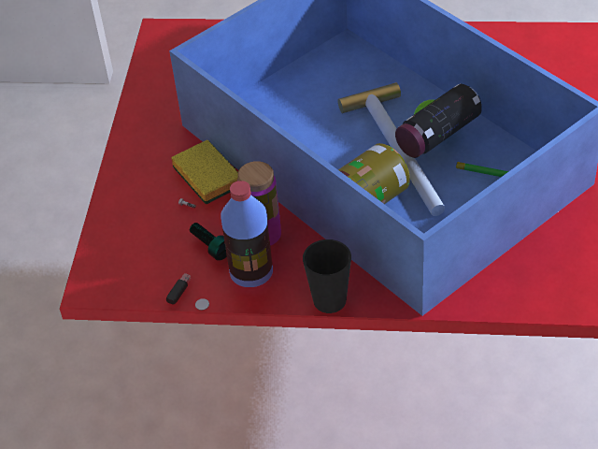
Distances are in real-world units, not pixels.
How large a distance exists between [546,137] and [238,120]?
1.680ft

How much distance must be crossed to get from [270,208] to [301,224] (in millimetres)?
108

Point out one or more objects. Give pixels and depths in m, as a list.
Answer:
- jar [438, 121]: 2.014 m
- sponge [206, 171]: 2.078 m

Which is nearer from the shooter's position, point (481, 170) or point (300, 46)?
point (481, 170)

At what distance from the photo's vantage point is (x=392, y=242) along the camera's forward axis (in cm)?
182.1

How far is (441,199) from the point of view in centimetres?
203.0

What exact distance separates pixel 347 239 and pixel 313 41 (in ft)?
1.715

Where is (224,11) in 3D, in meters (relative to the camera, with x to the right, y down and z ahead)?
(-0.219, -0.627, 3.642)

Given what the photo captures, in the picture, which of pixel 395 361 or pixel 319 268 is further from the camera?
pixel 395 361

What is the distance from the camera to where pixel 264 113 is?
220.1 centimetres

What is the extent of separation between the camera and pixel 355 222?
1.879m

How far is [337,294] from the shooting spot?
1.849 m

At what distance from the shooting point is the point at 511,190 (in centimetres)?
184.7

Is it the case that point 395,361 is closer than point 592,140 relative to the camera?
No

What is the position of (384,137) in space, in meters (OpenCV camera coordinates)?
(0.148, -0.152, 2.141)

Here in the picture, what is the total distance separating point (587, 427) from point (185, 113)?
1104 millimetres

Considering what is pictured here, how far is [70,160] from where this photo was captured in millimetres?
3247

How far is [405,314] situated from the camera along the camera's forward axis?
1.875 m
